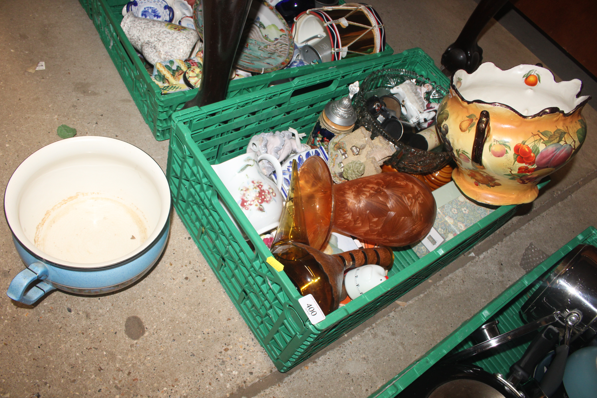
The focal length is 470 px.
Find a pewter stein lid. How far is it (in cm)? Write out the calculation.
Pixel: (342, 108)
Opposite edges: (335, 123), (357, 81)
Size in the image = √((357 - 335)² + (123 - 81)²) = 47 px
Physical size ≈ 8.1 cm
Depth = focal length · physical size / size in the image = 470 · 8.1 / 47 = 81.0 cm
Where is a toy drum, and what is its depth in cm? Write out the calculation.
Pixel: (339, 33)
Opposite edges: (293, 36), (383, 28)
Size in the image = √((383 - 293)² + (36 - 28)²) = 90 px
Physical size ≈ 19.1 cm
Depth = focal length · physical size / size in the image = 470 · 19.1 / 90 = 99.7 cm
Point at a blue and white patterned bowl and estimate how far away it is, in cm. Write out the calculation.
Pixel: (299, 162)
Opposite edges: (280, 189), (321, 146)
Size in the image = √((321 - 280)² + (189 - 146)²) = 59 px
Physical size ≈ 10.0 cm
Depth = focal length · physical size / size in the image = 470 · 10.0 / 59 = 79.7 cm
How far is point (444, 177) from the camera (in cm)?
86.1
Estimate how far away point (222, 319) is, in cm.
76.0
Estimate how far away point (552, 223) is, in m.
1.083
